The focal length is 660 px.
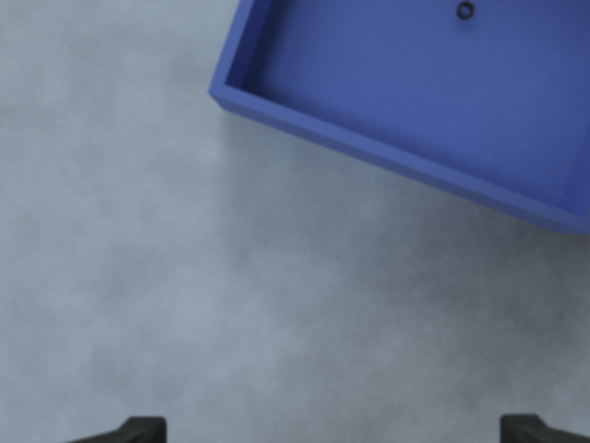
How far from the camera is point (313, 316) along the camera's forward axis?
41.9 cm

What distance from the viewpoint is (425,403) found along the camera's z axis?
1.365 feet

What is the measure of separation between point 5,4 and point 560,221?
0.36 m

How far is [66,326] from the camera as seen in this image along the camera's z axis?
42.6 cm

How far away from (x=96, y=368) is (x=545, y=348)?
0.946 ft

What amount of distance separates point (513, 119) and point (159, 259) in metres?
0.24

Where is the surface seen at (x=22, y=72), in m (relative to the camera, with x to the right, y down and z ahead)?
(-0.168, -0.092, 0.428)

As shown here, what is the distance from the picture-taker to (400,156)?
364 mm

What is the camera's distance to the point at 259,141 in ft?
1.38

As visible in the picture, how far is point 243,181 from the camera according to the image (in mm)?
422

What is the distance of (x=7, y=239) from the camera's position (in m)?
0.43

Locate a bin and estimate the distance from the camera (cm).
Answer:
[455,79], 41.3 cm

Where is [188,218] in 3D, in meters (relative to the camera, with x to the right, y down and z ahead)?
(-0.067, -0.002, 0.423)

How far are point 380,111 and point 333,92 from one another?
31 mm

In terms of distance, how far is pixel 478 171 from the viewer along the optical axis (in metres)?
0.41

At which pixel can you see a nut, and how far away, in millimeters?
(468, 5), 409 millimeters
